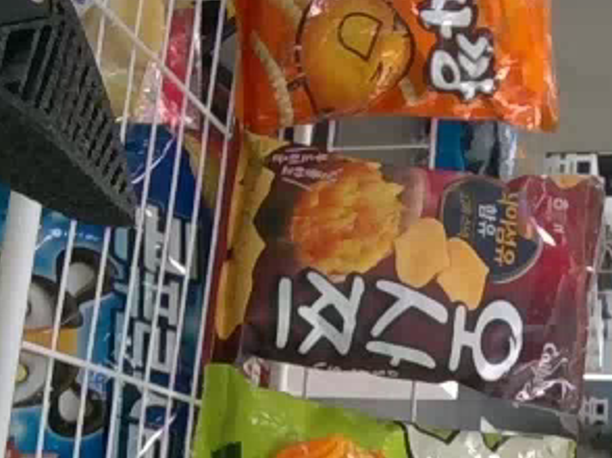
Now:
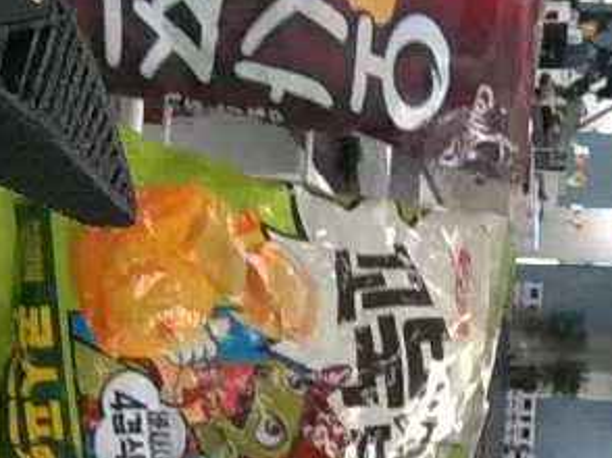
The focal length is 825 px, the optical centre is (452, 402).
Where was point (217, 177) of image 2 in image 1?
[354, 427]
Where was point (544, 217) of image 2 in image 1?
[608, 335]
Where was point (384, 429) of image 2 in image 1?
out of view
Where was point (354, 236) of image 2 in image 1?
out of view
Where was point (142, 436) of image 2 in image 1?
out of view
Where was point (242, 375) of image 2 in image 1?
out of view
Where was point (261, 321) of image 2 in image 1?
out of view
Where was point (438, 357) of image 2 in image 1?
out of view
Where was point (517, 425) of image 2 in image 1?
out of view
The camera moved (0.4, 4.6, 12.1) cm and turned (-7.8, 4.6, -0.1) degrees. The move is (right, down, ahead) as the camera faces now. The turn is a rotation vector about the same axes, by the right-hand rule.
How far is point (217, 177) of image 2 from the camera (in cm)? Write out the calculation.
In image 1: (354, 427)
Lens distortion: small
Corrected for the turn = (354, 427) rotated by (7.8, -4.6, 0.1) degrees = (285, 314)
Parallax in y = 314 − 177 = 137 px
Pixels from centre = 314 − 402 = -88 px
Depth = (focal length × move down − pixels from centre × move ahead) / parallax = (825 × 4.6 − (-88) × 12.1) / 137 = (3795 − (-1064.8)) / 137 = 4859.8 / 137 = 35.5 cm
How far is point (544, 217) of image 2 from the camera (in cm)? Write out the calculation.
In image 1: (608, 335)
Lens distortion: small
Corrected for the turn = (608, 335) rotated by (7.8, -4.6, 0.1) degrees = (543, 222)
Parallax in y = 222 − 217 = 5 px, too small to triangulate
Estimated depth ≈ 762.1 cm
